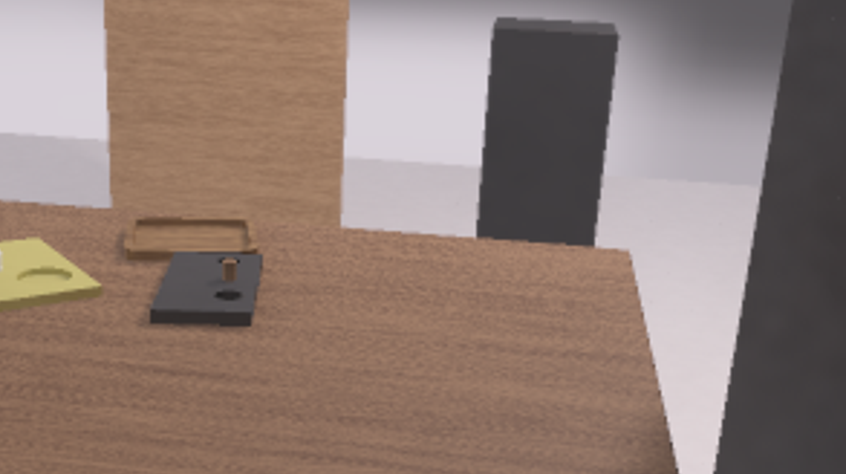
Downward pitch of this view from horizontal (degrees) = 16
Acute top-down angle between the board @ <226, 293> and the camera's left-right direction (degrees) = 86
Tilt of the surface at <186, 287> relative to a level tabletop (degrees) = 0
